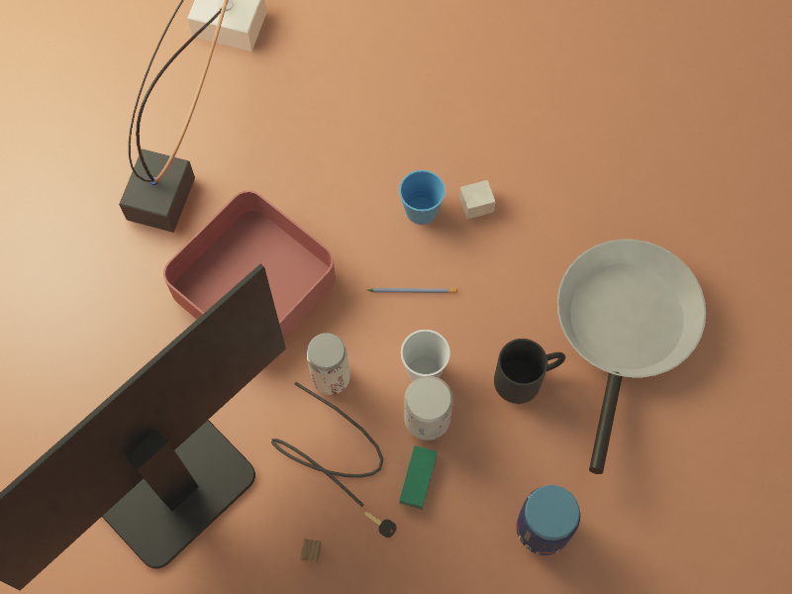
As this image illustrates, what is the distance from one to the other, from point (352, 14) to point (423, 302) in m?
0.579

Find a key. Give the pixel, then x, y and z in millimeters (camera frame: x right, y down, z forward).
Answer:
(383, 526), at (-19, 353, 1895)

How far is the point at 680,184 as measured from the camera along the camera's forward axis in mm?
2115

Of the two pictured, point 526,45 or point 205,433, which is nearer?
point 205,433

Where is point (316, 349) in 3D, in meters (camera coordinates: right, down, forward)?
(-0.121, 0.080, 1.865)

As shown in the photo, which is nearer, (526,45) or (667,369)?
(667,369)

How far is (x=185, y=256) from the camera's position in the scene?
2.018 m

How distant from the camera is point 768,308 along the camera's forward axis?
203.0 centimetres

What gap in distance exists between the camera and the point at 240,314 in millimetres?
1607

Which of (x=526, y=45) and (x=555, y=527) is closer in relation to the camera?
(x=555, y=527)

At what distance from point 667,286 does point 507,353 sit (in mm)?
308

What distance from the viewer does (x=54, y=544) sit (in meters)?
1.690

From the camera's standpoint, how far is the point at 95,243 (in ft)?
6.817

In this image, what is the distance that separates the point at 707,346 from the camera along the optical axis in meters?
2.006

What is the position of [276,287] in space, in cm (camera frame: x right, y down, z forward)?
(-19.8, -1.6, 204.3)

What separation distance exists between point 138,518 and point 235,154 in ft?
2.125

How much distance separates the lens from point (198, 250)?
2.044 metres

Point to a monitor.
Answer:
[143, 446]

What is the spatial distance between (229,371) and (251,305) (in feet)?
0.507
